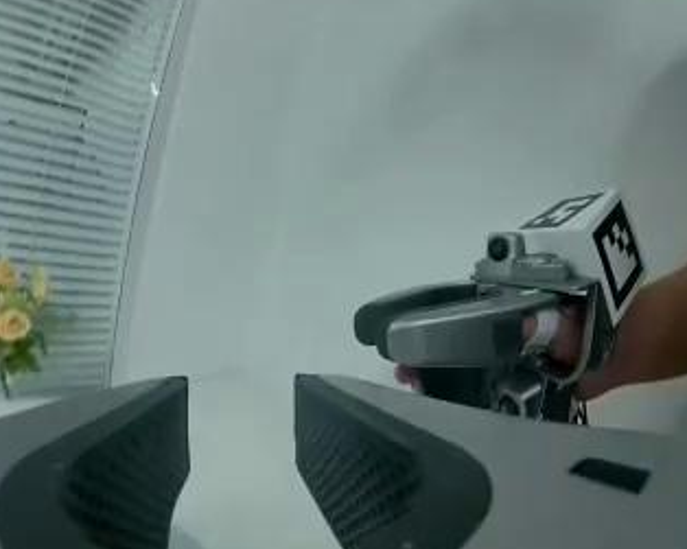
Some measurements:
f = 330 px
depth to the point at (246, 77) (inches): 22.8
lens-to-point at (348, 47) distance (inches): 23.1
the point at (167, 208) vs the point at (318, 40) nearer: point at (167, 208)
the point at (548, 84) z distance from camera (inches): 16.9
